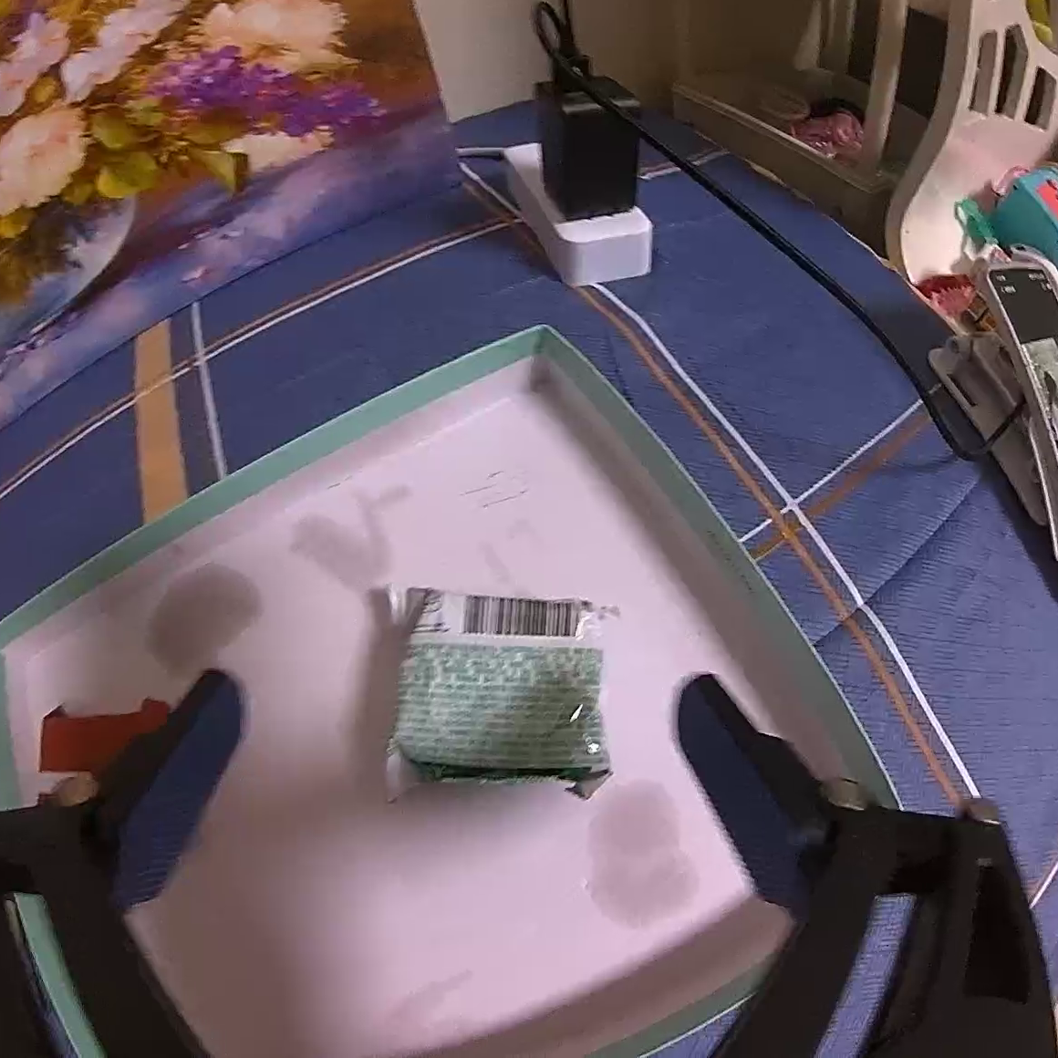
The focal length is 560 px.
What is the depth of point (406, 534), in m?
0.21
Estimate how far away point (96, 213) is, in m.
0.25
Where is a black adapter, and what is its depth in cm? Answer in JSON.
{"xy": [585, 183], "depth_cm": 22.3}
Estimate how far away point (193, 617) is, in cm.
20.6
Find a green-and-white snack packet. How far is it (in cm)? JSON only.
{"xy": [498, 694], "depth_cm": 14.7}
